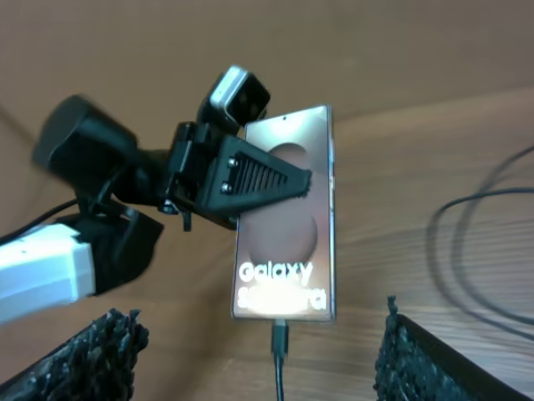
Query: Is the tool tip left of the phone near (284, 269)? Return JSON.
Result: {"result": true}
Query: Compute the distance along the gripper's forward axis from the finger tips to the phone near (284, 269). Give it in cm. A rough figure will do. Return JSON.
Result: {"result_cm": 14}
